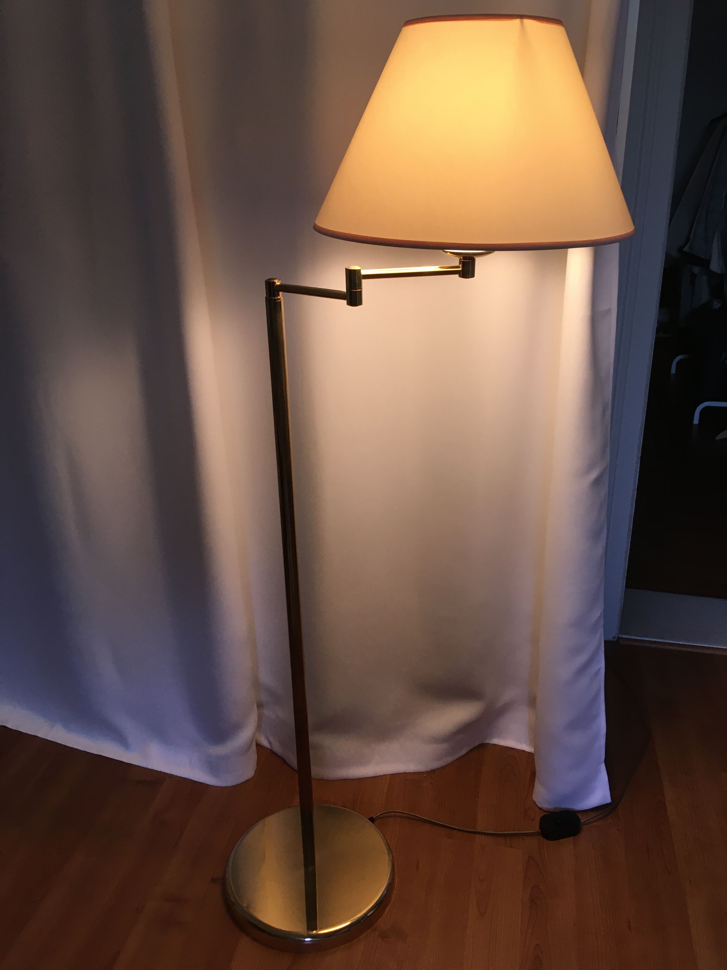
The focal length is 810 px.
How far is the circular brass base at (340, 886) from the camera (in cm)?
149.3
